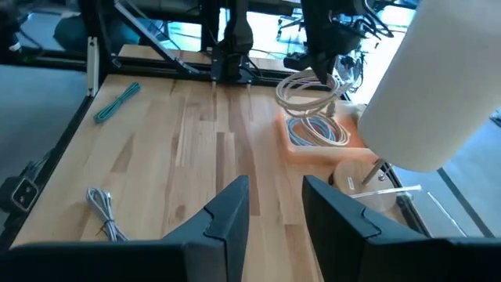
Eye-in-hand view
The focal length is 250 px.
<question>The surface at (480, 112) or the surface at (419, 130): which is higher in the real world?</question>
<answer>The surface at (480, 112).</answer>
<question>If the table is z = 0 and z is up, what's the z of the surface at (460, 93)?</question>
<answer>31.5 centimeters.</answer>
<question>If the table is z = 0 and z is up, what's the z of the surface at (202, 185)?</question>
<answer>0.0 centimeters.</answer>
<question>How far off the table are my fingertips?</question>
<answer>36.3 centimeters.</answer>
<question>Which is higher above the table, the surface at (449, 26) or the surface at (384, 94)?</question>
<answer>The surface at (449, 26).</answer>
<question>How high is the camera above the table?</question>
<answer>45.1 centimeters.</answer>
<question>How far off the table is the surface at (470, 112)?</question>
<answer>29.4 centimeters.</answer>
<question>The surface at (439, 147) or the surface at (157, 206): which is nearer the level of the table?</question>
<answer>The surface at (157, 206).</answer>
